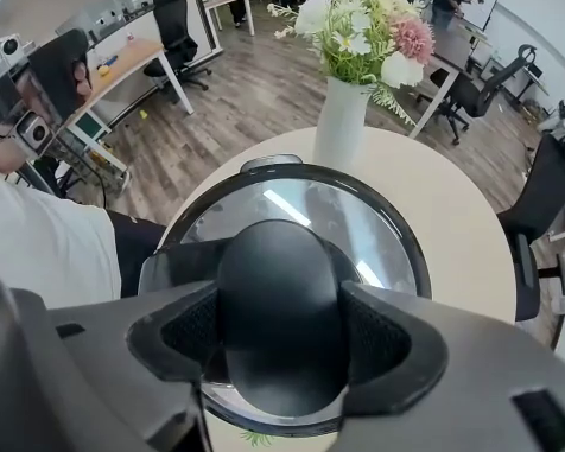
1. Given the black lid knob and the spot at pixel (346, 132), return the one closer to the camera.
the black lid knob
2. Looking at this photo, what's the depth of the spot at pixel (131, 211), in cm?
125.6 cm
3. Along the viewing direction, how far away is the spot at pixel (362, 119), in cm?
24.7 cm
